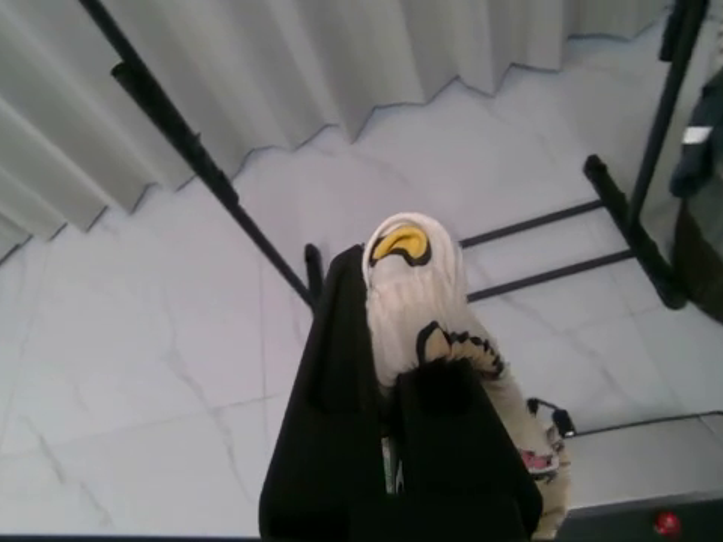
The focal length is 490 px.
What is the distance between the camera and the surface at (x=618, y=130)? Use feet. Just the number.
Answer: 4.0
Camera-to-surface at (x=288, y=246) range? Use feet. Just the number.
Answer: 4.3
what is distance of the surface at (x=98, y=187) to the camera
Use feet. Just the number.
Answer: 4.8
how far away is the surface at (x=511, y=54) from the camera in this shot
Use feet. Just the number.
Answer: 4.4
Which is the far one, the surface at (x=430, y=151) or the surface at (x=199, y=467)?
Answer: surface at (x=430, y=151)
If I'm looking through this camera, how far away is the surface at (x=53, y=437)? Use feet. Just the number.
Answer: 3.9
Kindly provide the distance between the surface at (x=511, y=54) and the surface at (x=618, y=130). Use feet. Just the number.
Answer: 1.2
